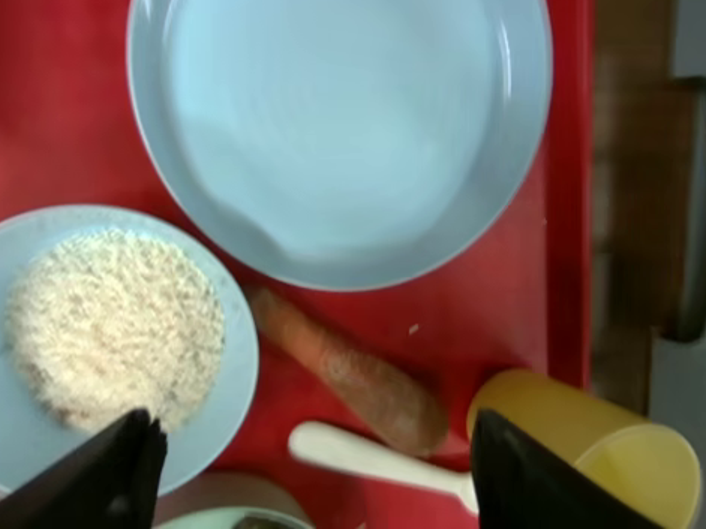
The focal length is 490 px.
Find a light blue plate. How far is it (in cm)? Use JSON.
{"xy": [339, 126], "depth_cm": 22.1}
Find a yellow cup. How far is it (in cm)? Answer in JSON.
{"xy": [594, 454], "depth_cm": 18.9}
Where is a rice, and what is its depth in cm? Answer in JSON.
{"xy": [114, 342], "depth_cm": 20.4}
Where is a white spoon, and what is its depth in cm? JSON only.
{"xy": [376, 462], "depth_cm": 26.0}
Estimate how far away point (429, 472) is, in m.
0.268
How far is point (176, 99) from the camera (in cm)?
20.1
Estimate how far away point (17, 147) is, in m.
0.197
